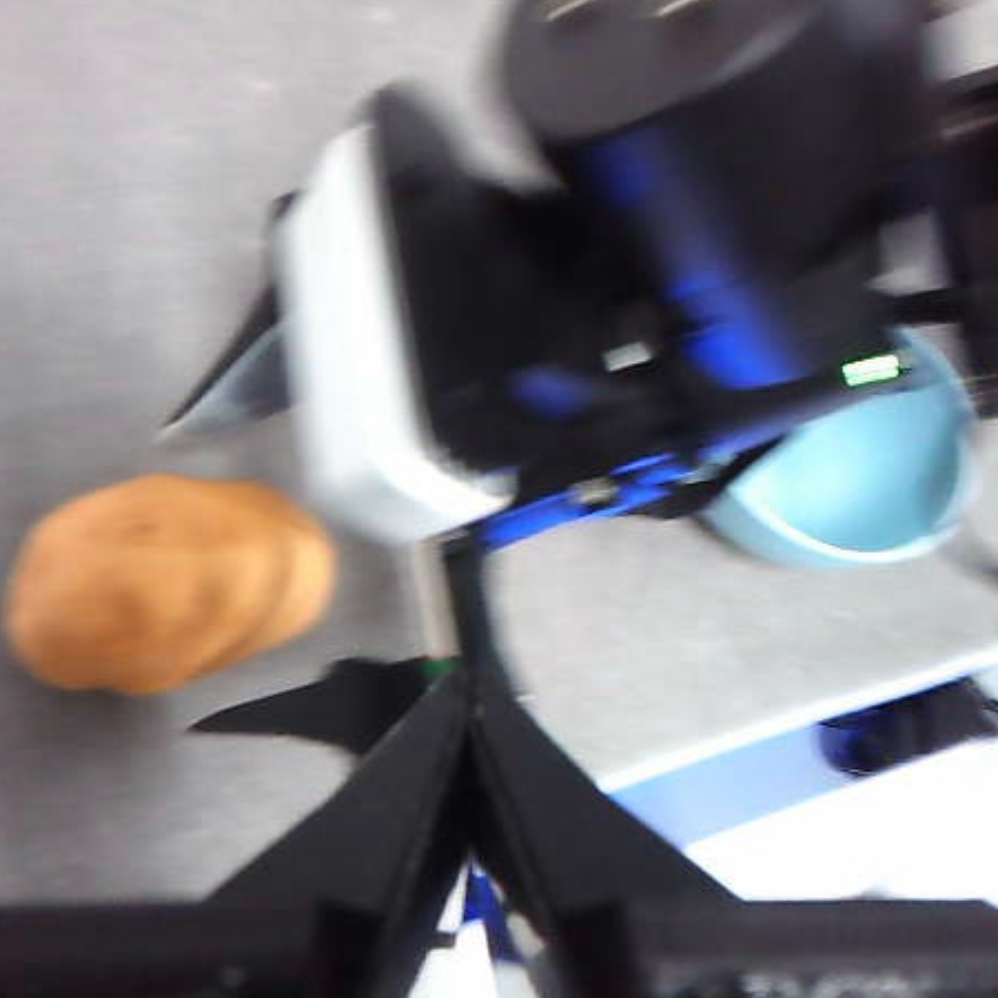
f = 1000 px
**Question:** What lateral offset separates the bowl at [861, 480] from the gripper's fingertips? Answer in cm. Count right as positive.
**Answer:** 16.4

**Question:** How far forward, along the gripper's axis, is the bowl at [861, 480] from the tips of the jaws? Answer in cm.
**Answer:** 29.3

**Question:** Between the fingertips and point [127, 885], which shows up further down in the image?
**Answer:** point [127, 885]

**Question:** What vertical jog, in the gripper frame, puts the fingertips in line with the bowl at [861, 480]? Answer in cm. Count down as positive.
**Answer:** 6.8

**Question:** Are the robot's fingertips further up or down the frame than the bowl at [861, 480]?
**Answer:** down

